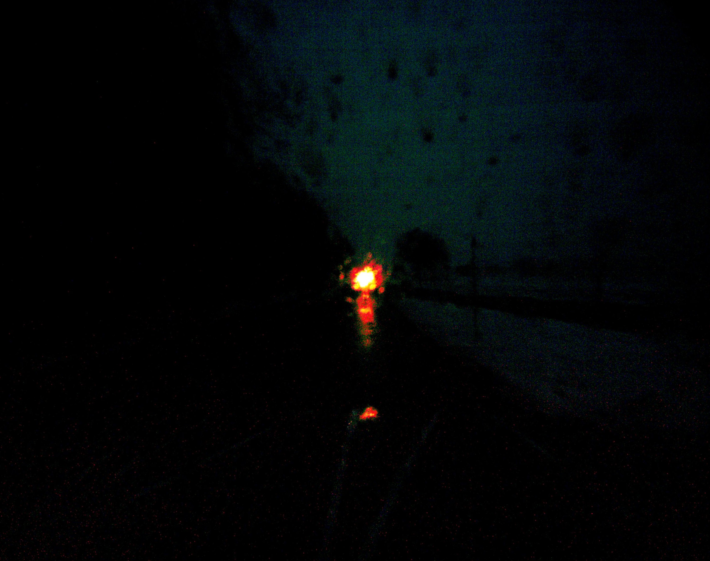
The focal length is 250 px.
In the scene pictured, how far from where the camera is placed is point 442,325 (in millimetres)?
7434

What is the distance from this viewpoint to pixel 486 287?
2321 centimetres

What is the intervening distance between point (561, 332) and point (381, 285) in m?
34.4

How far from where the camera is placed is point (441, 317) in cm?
887

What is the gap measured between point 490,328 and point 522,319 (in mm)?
2209

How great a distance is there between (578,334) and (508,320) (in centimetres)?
194

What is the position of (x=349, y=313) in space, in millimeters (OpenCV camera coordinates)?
(-332, 1489, 12237)

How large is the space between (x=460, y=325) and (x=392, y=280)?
48547 millimetres

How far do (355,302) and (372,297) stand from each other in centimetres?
367

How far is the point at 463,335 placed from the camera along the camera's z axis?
20.4ft

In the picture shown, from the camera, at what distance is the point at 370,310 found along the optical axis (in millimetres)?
13132

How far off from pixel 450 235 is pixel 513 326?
59.2ft

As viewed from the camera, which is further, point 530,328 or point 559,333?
point 530,328

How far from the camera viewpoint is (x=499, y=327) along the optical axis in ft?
22.4

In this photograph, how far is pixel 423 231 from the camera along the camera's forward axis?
46.1m

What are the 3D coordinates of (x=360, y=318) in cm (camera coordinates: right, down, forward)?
(18, 149, 1051)

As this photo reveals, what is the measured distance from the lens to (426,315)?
9409 mm

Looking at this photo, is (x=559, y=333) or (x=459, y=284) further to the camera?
(x=459, y=284)

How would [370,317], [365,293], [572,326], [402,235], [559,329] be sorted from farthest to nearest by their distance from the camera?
[402,235] > [365,293] > [370,317] > [572,326] > [559,329]

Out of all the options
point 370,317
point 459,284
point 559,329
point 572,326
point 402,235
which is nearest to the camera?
point 559,329

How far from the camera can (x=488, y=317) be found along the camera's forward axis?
8.47 metres

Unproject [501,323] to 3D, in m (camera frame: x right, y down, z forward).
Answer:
(4.23, 1.17, 7.27)

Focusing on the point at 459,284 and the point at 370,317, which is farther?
the point at 459,284
